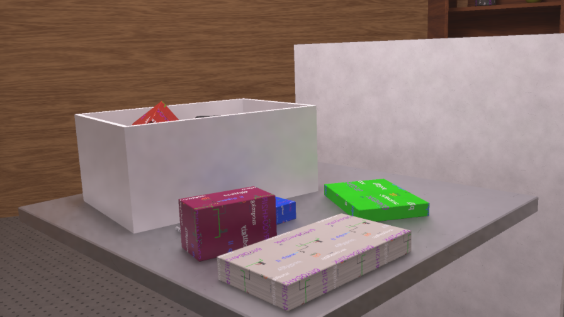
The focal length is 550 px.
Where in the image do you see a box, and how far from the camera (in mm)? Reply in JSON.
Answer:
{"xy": [312, 259], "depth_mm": 652}

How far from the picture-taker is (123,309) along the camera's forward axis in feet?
7.877

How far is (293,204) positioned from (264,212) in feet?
0.434

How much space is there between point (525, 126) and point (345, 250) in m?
0.636

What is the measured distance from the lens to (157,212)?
34.77 inches

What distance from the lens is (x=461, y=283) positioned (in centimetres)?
128.2

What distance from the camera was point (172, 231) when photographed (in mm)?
867

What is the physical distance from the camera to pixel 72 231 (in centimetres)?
88.4

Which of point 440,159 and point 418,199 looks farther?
point 440,159

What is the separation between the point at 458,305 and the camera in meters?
1.297

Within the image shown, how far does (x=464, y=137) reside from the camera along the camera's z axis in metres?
1.217

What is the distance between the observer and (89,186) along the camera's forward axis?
1024mm

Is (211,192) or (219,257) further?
(211,192)

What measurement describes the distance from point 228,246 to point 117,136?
10.39 inches

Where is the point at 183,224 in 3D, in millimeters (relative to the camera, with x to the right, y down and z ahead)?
(-140, 94, 775)

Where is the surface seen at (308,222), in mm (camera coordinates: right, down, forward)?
(44, 104, 891)

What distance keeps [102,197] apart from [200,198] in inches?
10.99

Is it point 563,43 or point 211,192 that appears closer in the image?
point 211,192
